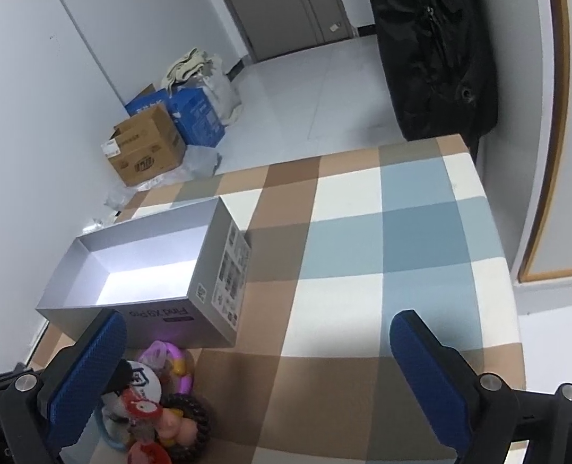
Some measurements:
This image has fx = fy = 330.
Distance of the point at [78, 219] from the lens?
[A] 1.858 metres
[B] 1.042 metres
[B]

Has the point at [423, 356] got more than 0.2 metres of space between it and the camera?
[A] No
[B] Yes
[A]

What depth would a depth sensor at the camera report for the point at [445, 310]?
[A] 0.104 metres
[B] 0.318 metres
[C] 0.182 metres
[C]

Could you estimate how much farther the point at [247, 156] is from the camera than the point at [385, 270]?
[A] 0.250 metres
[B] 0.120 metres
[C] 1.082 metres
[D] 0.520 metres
[C]

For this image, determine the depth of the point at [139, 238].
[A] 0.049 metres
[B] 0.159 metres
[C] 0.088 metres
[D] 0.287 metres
[D]

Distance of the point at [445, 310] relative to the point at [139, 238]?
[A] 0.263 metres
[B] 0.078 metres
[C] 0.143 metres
[A]

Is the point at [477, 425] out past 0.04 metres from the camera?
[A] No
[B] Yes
[B]

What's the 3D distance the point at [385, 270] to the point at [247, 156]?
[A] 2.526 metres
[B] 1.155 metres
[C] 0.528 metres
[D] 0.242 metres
[B]

